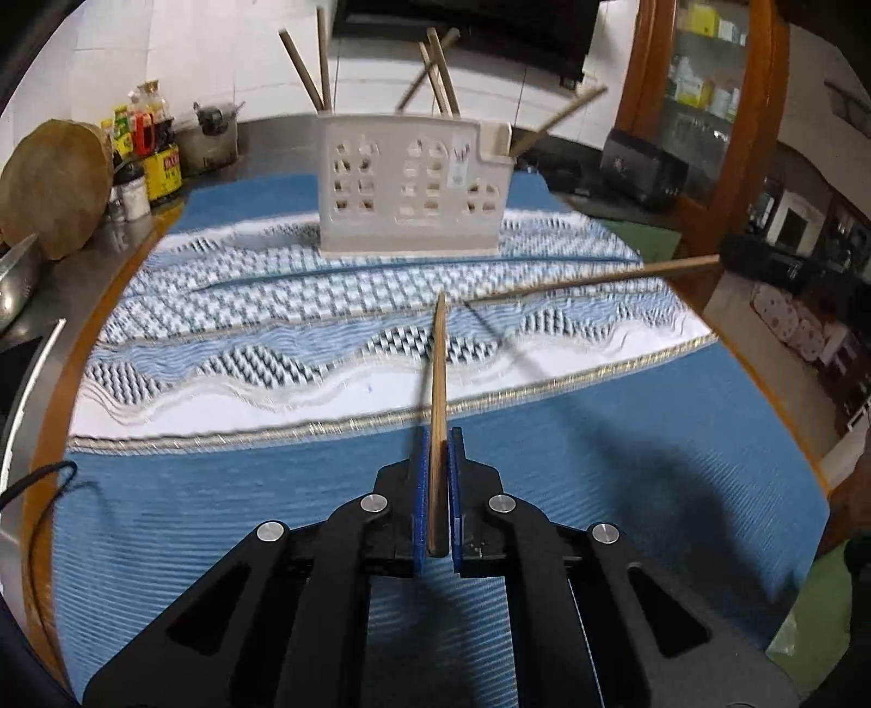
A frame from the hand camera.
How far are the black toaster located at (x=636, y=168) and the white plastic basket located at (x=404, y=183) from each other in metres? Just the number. 1.035
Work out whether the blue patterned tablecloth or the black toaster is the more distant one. black toaster
